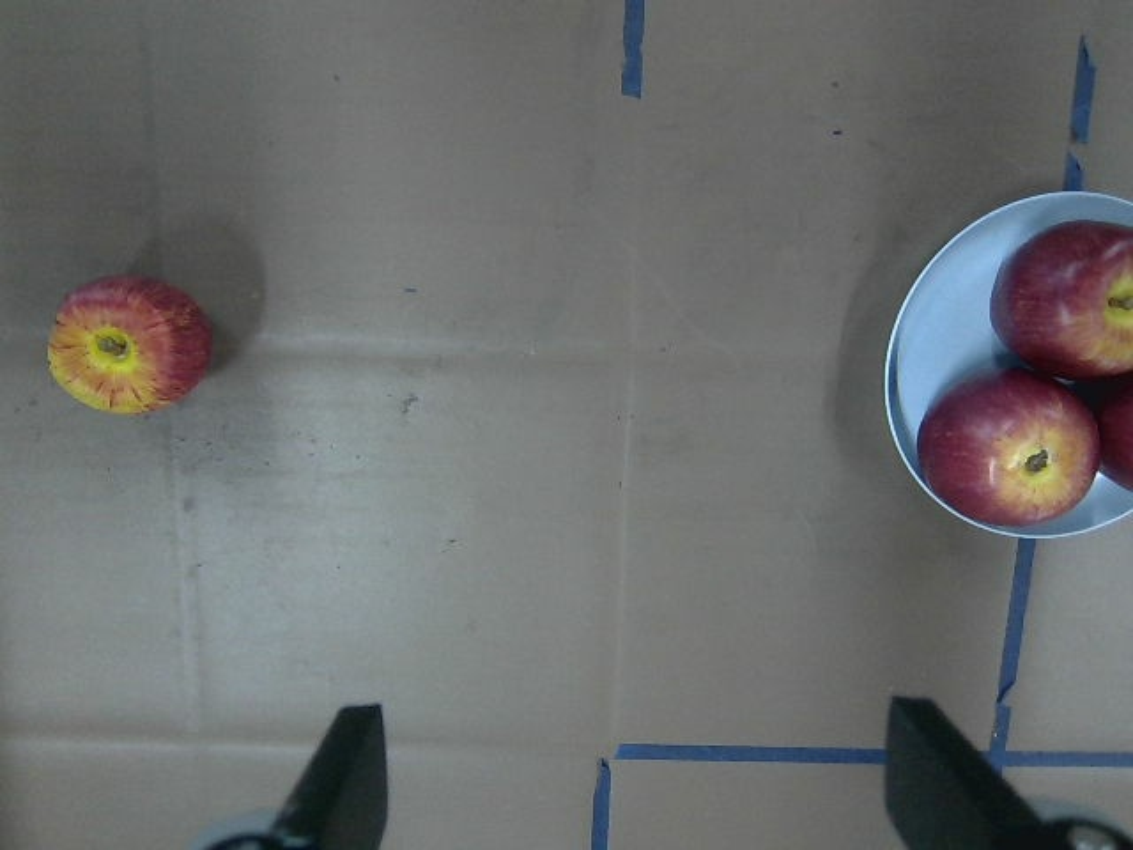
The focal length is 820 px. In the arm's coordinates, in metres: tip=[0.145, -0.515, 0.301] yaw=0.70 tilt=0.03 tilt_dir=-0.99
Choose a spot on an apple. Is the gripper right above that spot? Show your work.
Apple: pixel (131, 337)
Going straight down, the gripper lands at: (595, 463)
Error right in the picture ~ -0.222 m
Error up in the picture ~ 0.075 m
Picture right, in the arm's axes = (cos(yaw), sin(yaw)) = (cos(0.70), sin(0.70)) = (0.765, 0.644)
Picture up, in the arm's axes = (-sin(yaw), cos(yaw)) = (-0.644, 0.765)
Move = error right * picture right + error up * picture up = -0.222 * (0.765, 0.644) + 0.075 * (-0.644, 0.765) = (-0.218, -0.086) m
New position = tip + move = (0.145, -0.515) + (-0.218, -0.086) = (-0.073, -0.601) m
Distance to move = sqrt((-0.218)**2 + (-0.086)**2) = 0.234 m
Lined up (within 0.02 m)? 0.234 >= 0.02, so no
